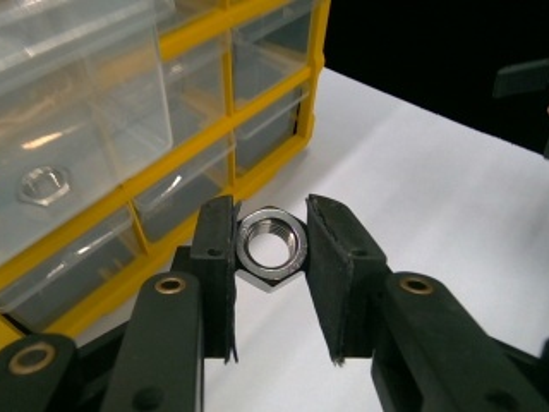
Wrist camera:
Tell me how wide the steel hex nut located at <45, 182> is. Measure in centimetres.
1.7 cm

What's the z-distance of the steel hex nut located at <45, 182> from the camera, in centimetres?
13.8 cm

